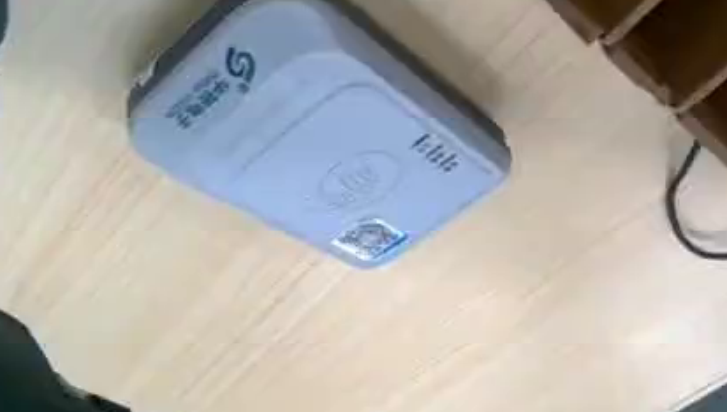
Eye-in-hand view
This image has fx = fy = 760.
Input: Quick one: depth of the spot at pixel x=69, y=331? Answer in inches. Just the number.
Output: 15.0
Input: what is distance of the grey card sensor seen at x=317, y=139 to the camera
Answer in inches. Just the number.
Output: 10.9
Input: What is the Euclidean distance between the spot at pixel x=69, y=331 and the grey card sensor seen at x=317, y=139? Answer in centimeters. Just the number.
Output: 18.0
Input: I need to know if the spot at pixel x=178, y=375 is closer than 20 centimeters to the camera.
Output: no
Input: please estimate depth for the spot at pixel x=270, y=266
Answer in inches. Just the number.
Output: 14.6
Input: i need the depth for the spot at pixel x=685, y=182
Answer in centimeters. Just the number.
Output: 38.6
